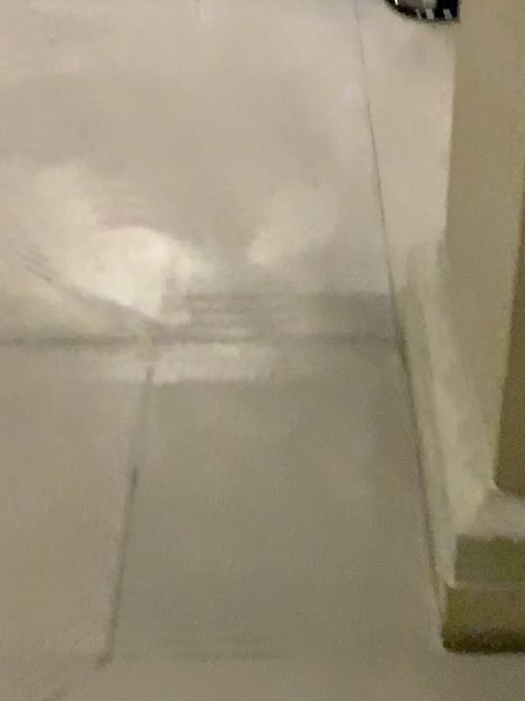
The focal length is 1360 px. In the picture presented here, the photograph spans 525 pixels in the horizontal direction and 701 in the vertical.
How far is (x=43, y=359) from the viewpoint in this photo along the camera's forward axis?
260 centimetres

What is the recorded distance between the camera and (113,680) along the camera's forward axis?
193cm

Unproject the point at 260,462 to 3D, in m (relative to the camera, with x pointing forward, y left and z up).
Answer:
(2.31, 0.00, -0.19)

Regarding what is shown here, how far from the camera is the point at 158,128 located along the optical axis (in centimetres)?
351

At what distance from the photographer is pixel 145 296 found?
2.80 meters

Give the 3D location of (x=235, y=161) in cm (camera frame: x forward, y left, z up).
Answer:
(333, 6, 46)

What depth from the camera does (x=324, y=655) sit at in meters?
1.96

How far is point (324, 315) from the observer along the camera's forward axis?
2.74m

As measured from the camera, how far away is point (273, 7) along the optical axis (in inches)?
166

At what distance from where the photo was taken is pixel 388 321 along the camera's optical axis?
2723 mm

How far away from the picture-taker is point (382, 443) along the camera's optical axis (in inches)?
92.9

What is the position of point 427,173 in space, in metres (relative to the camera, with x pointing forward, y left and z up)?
(3.32, -0.40, 0.43)
